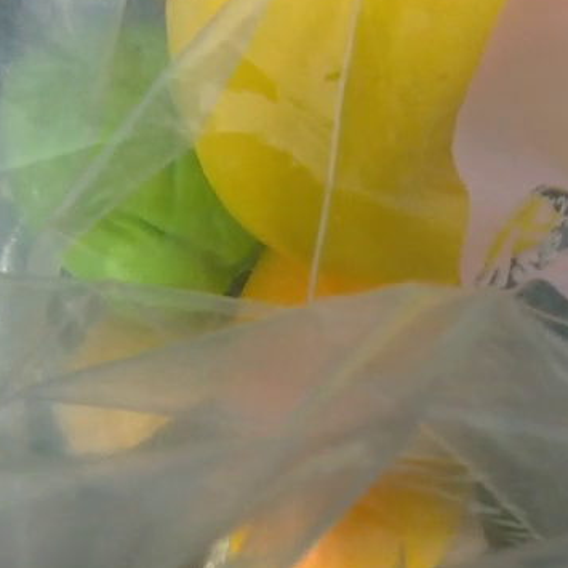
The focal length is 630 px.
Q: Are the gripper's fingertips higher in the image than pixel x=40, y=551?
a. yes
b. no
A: a
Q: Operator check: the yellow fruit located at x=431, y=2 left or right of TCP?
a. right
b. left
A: a
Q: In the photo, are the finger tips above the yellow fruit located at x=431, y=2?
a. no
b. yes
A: a
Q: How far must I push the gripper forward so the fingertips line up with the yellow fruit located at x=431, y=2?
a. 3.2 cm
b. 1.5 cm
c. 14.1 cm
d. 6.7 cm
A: a
